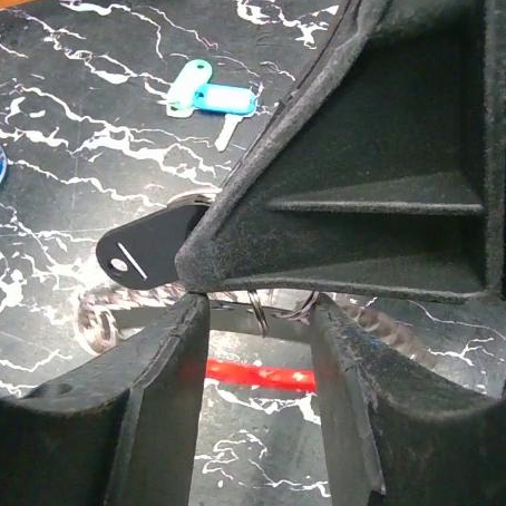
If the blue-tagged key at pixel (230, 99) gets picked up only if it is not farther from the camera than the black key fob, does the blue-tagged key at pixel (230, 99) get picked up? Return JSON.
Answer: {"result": "no"}
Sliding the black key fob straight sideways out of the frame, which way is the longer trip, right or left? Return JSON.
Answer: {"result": "right"}
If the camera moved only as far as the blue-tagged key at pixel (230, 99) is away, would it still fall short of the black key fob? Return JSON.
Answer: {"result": "no"}
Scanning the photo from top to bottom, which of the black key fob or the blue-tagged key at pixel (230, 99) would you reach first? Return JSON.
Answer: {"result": "the blue-tagged key"}
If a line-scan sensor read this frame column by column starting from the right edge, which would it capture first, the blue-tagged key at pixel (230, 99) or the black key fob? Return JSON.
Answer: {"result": "the blue-tagged key"}
